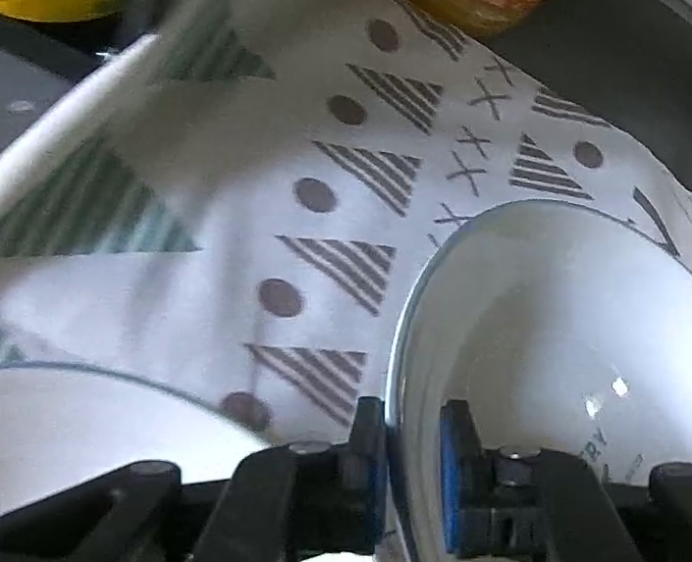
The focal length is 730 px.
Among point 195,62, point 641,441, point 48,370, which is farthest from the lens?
point 195,62

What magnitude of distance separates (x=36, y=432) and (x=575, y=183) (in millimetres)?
263

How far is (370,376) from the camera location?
0.861ft

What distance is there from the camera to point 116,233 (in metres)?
0.237

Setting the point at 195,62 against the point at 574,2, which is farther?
the point at 574,2

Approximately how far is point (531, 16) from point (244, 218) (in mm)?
201

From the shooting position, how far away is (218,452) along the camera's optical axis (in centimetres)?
20.1

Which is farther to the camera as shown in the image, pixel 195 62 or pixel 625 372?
pixel 195 62

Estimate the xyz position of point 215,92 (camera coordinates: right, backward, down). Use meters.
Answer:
(-0.051, -0.270, -0.071)

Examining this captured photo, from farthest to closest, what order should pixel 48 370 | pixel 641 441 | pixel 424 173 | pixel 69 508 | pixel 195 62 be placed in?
pixel 424 173 > pixel 195 62 > pixel 641 441 > pixel 48 370 > pixel 69 508

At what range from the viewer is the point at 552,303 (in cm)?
20.1

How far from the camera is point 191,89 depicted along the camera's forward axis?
0.868ft

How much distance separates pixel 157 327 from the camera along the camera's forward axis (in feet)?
0.764

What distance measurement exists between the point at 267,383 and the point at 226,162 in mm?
83

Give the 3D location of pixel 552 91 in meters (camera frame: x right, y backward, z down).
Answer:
(0.103, -0.347, -0.095)

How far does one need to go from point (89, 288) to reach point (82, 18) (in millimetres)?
92

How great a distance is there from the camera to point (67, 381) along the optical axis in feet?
0.607

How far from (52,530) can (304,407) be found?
0.166 metres

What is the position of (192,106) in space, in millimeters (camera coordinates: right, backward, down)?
(-58, -264, -65)

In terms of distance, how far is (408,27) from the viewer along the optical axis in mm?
320

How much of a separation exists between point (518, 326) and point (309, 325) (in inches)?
3.41

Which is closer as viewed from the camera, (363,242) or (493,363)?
(493,363)

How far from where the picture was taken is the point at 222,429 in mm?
200
